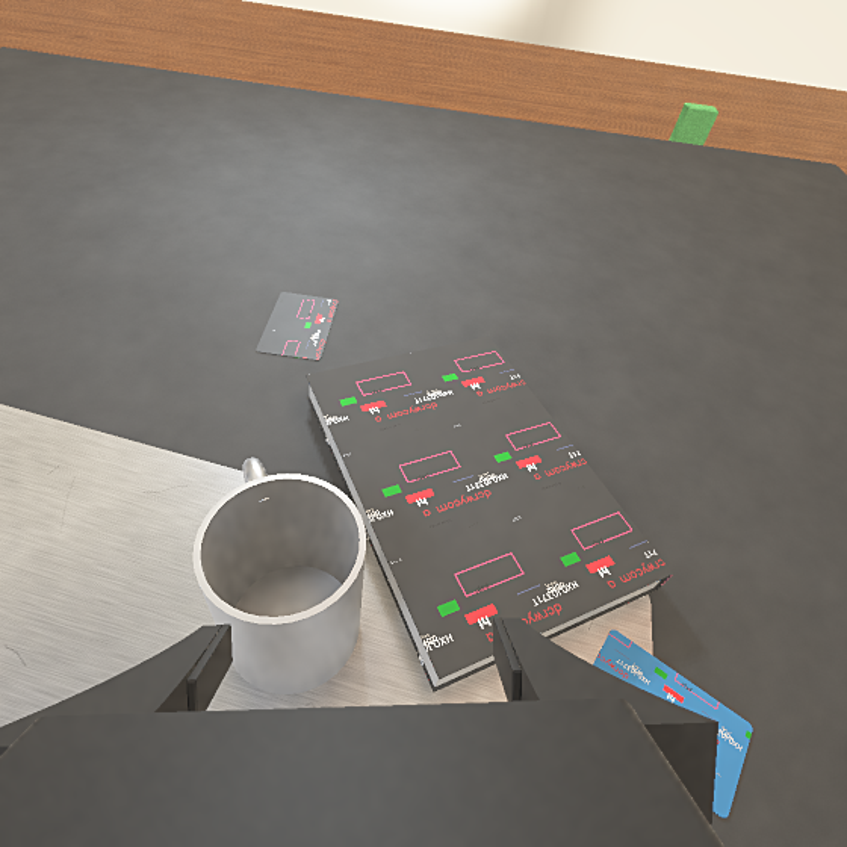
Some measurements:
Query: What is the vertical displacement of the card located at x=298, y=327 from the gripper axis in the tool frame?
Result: Offset is 100 millimetres up.
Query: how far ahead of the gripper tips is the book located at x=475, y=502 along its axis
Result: Roughly 202 millimetres ahead of the tips.
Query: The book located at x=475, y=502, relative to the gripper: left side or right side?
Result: Hmm, right.
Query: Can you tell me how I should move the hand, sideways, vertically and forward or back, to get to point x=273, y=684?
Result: Go 54 millimetres to the left, 87 millimetres down and 119 millimetres forward.
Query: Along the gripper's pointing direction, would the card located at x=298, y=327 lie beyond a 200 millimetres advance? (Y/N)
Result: Y.
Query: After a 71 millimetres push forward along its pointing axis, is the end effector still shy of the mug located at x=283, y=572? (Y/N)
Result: Y.
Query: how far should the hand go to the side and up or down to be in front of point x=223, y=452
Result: Needs 113 millimetres to the left and 8 millimetres up to point at point x=223, y=452.
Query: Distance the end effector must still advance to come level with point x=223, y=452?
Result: Something like 245 millimetres.
